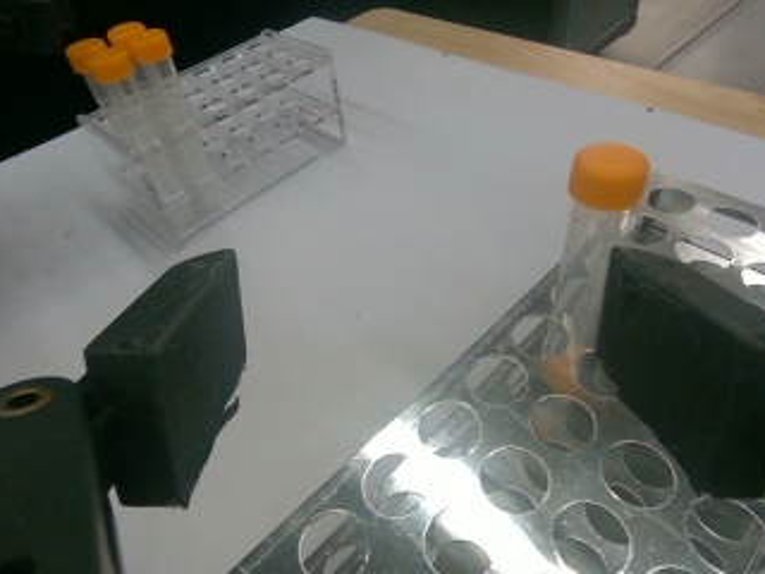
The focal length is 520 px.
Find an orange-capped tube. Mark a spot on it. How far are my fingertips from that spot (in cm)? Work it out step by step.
Where the fingertips would meet: pixel (425, 317), depth ≈ 11.2 cm
Orange-capped tube: pixel (608, 178), depth ≈ 14.5 cm
Forward = object depth − fingertip depth = 14.5 − 11.2 = 3.3 cm
Right of the fingertips ≈ 5.4 cm
Down from the fingertips ≈ -3.7 cm
Straight-line distance = √(forward² + right² + down²) = √(3.3² + 5.4² + (-3.7)²) = 7.3 cm
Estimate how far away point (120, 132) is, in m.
0.310
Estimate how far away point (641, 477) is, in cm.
14.2
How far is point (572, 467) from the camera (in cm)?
14.6
